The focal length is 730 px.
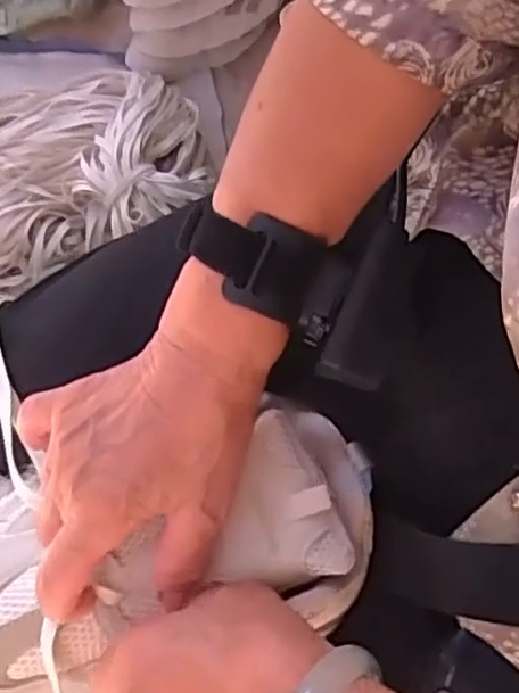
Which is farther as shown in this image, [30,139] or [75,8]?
[75,8]

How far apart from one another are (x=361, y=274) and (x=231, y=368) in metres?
0.068

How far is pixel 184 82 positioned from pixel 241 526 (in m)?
0.638

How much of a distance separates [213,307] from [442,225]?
102 millimetres

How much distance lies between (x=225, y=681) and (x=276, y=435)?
0.358ft

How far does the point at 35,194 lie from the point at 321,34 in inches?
21.81

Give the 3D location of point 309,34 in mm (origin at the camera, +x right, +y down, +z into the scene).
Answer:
(19, -120, 266)

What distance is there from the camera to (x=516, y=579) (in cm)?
28.6

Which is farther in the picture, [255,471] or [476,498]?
[255,471]

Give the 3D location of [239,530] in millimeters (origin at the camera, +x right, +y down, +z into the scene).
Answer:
(-8, 80, 339)

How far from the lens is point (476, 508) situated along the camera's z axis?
311 mm

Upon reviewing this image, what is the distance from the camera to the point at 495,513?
11.83 inches

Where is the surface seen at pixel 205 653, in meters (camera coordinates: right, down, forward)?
(-0.018, 0.109, 0.281)

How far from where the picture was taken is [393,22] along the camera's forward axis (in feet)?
0.820

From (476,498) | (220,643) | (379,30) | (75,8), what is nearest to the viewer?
(379,30)

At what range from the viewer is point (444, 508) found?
32.1cm

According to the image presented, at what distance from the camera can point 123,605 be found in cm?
35.2

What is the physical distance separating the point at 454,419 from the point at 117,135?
0.522 meters

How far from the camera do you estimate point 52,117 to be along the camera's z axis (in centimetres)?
77.4

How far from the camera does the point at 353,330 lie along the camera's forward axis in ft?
0.989

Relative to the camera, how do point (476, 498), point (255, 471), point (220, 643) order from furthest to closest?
point (255, 471)
point (476, 498)
point (220, 643)

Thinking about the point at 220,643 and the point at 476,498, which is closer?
the point at 220,643

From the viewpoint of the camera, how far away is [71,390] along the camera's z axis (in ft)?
1.108
